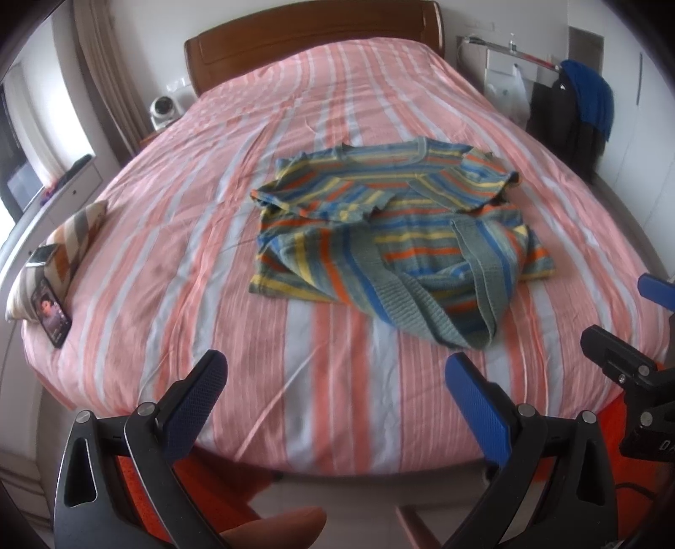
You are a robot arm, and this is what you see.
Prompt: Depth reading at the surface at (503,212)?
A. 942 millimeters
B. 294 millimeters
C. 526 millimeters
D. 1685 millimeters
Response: B

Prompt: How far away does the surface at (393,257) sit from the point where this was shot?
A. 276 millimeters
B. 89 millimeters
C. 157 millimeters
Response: A

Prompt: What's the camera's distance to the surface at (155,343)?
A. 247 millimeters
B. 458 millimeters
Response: A

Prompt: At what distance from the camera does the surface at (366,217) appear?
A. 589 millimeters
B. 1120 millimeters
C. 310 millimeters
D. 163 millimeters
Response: C

